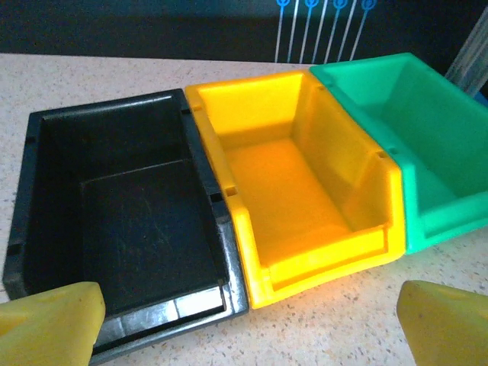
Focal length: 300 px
**In standard image coordinates, is the x value of the yellow bin near 328,263 less than half the image width?
1: yes
2: no**
2

**For the shortest reach from an image edge to the green bin near 442,221, should the arm enter from the right or left edge?
1: right
2: left**
1

**Suppose a toy car drives from the green bin near 442,221 straight to the photo's left side. Does it have to cross the middle of the photo?
1: no
2: yes**
2

